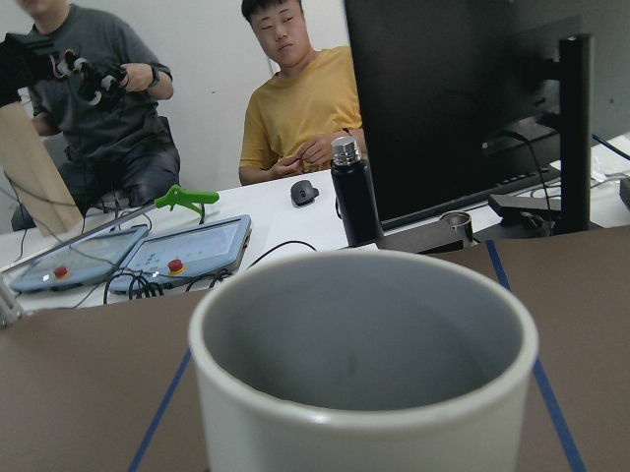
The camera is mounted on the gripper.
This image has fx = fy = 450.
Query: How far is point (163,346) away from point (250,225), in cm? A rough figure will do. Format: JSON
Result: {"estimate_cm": 53}
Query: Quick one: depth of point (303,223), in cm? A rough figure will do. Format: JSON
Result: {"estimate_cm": 110}
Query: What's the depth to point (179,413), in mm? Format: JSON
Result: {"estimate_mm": 529}
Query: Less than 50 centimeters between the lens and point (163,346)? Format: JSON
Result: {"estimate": false}
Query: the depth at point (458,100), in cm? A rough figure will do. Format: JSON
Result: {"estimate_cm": 63}
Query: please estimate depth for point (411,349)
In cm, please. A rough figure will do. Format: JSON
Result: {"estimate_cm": 15}
